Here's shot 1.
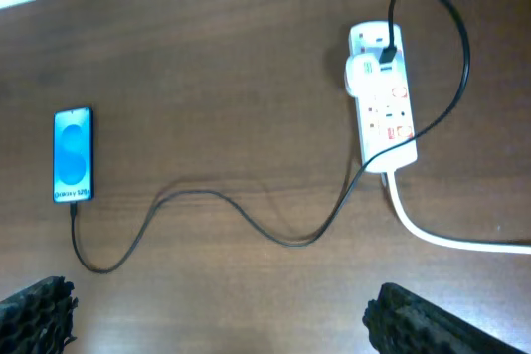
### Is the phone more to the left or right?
Left

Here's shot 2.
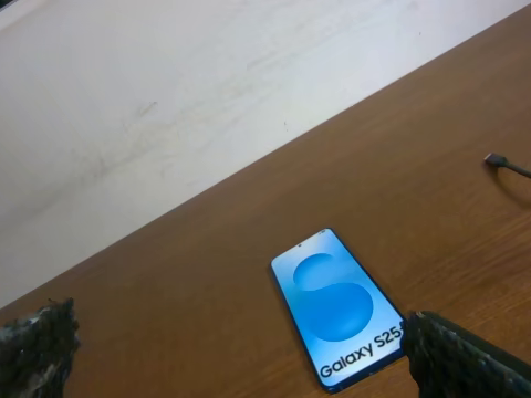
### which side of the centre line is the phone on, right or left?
Right

